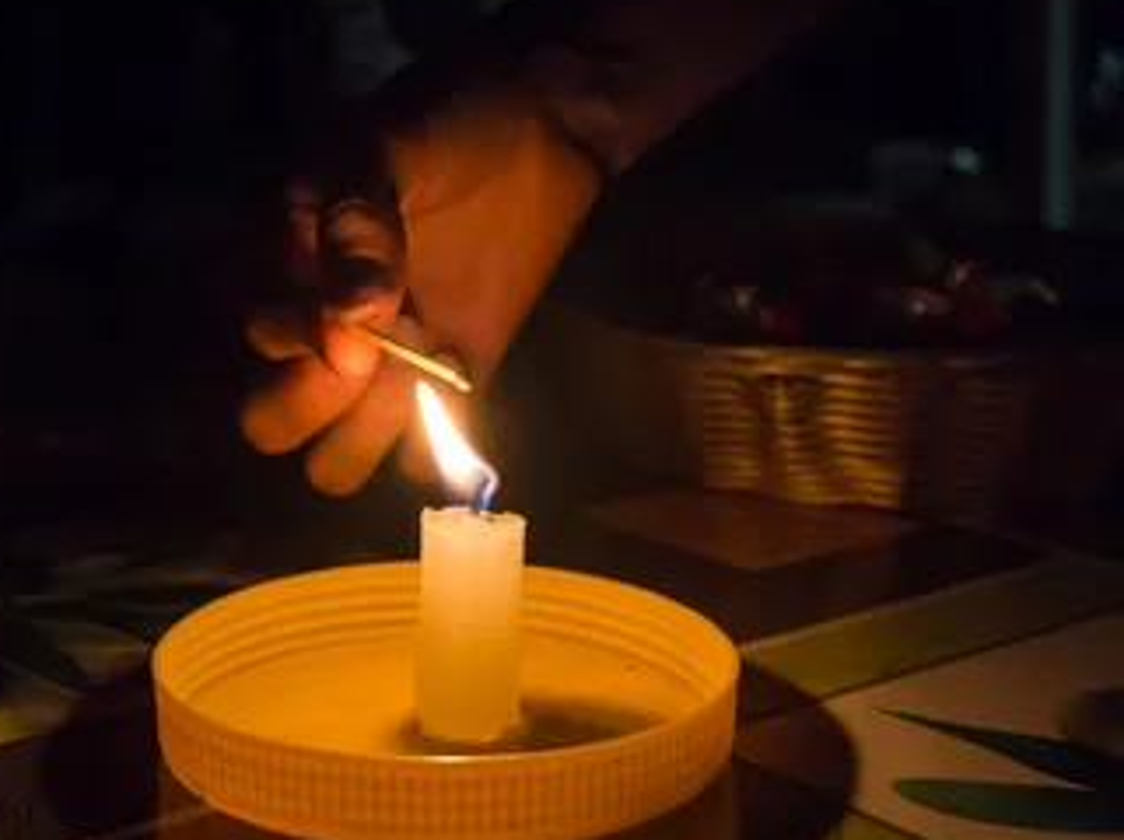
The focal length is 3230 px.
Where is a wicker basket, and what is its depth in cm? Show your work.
Position in the image: (852, 425)
Edge pixels: (677, 411), (1027, 435)
Span in pixels = sqrt((1027 - 677)**2 + (435 - 411)**2) = 351 px
Real span ~ 9.6 cm
Depth = focal length * real span / span in pixels = 3230 * 9.6 / 351 = 88.3 cm
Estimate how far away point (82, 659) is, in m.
0.763
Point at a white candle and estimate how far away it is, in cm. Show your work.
Position in the image: (467, 600)
Edge pixels: (432, 390), (474, 743)
Span in pixels = sqrt((474 - 432)**2 + (743 - 390)**2) = 355 px
Real span ~ 7.6 cm
Depth = focal length * real span / span in pixels = 3230 * 7.6 / 355 = 69.1 cm
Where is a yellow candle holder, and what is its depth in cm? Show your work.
Position in the image: (362, 747)
Edge pixels: (159, 712), (733, 719)
Span in pixels = sqrt((733 - 159)**2 + (719 - 712)**2) = 574 px
Real span ~ 12.5 cm
Depth = focal length * real span / span in pixels = 3230 * 12.5 / 574 = 70.3 cm
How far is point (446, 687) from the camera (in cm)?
69.2
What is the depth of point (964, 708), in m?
0.735
